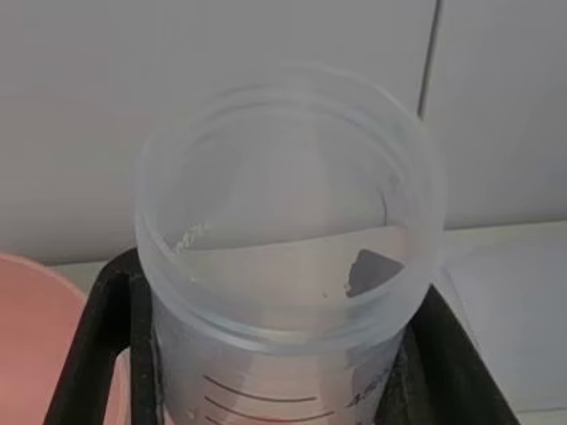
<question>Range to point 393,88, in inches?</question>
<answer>Estimated at 16 inches.</answer>
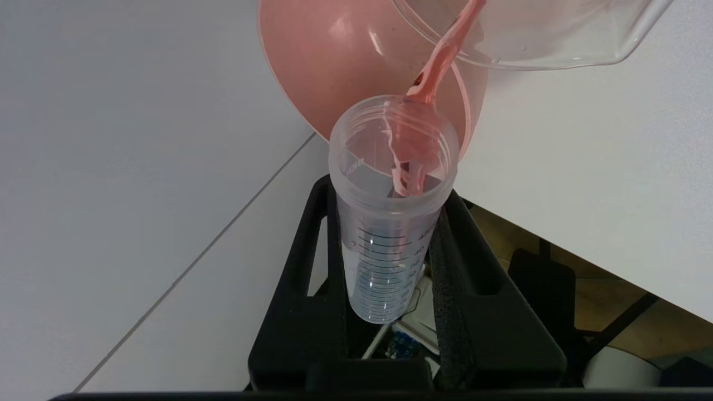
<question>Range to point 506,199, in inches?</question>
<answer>Estimated at 13 inches.</answer>
